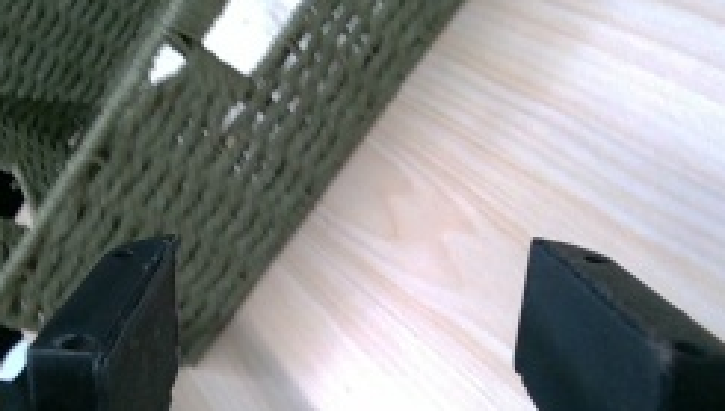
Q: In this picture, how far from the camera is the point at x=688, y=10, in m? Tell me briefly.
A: Close to 0.256 m.
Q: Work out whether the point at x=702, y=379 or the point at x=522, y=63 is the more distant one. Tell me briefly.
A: The farther one is the point at x=522, y=63.
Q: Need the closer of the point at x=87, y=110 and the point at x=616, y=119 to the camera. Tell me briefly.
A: It's the point at x=616, y=119.
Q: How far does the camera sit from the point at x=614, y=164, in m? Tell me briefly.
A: 0.251 m from the camera.
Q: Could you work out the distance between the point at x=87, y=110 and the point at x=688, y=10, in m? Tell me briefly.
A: roughly 0.413 m
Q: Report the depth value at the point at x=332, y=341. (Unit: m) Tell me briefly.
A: Looks like 0.297 m.
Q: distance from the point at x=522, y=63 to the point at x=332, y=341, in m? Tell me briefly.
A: About 0.149 m.
